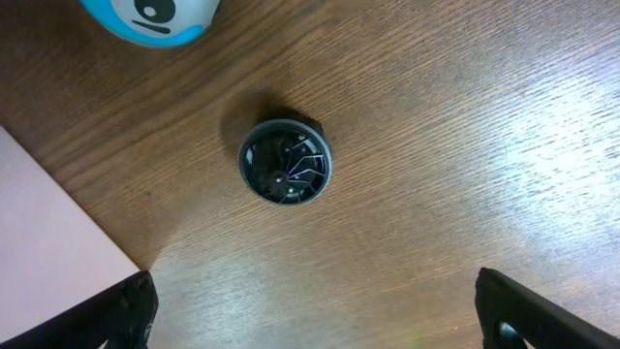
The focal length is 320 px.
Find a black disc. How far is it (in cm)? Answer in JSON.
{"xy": [286, 162], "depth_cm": 16.9}
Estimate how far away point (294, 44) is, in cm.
16.7
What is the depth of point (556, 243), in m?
0.204
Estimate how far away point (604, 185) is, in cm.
18.3
